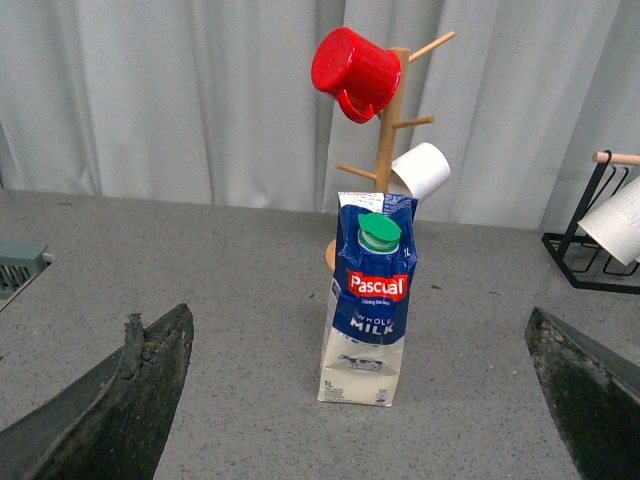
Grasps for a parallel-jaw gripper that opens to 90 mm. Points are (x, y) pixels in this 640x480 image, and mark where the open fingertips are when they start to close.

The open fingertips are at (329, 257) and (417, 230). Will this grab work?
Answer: Yes

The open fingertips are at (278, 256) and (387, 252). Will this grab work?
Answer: No

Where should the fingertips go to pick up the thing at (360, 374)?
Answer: [[322, 245], [425, 257]]

